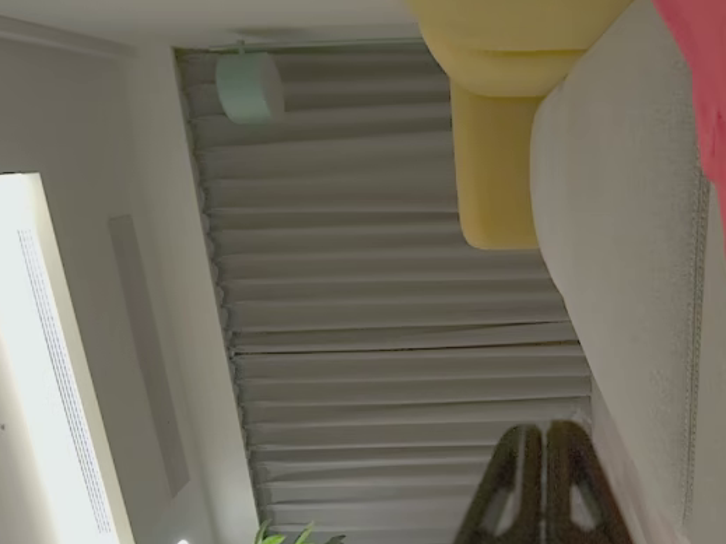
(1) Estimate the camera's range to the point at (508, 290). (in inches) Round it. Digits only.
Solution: 149
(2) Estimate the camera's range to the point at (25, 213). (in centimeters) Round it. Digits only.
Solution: 312
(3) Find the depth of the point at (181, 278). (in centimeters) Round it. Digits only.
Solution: 406
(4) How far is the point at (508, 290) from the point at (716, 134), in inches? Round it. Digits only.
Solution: 141
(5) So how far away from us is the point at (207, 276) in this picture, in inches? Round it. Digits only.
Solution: 159
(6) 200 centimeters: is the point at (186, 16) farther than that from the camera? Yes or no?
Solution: yes
